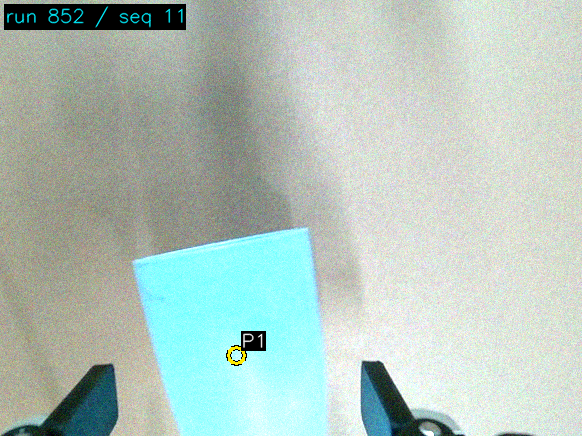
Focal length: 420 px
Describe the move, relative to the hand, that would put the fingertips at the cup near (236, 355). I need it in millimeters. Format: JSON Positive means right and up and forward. {"right_mm": -1, "up_mm": 7, "forward_mm": -3}
